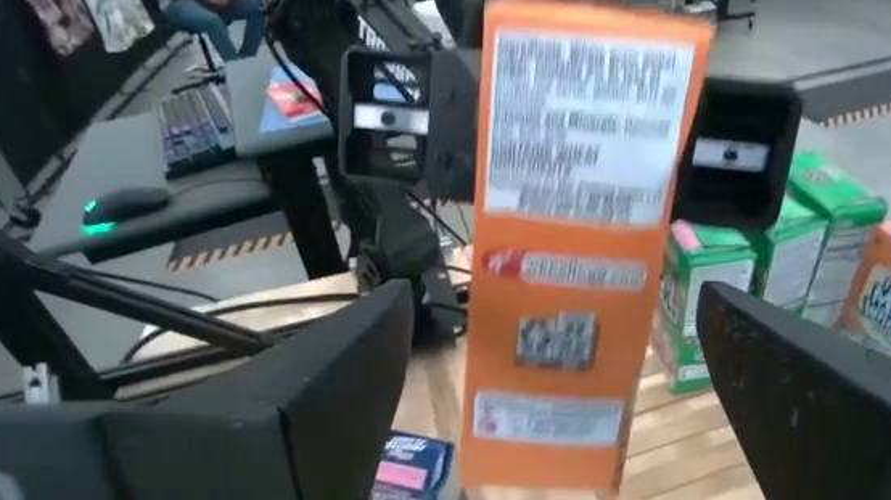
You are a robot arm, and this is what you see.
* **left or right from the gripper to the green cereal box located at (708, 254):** Right.
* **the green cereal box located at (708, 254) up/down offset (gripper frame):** Down: 2.8 inches.
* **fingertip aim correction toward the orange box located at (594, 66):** Right: 0.2 inches, then up: 1.9 inches.
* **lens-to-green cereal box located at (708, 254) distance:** 11.9 inches.
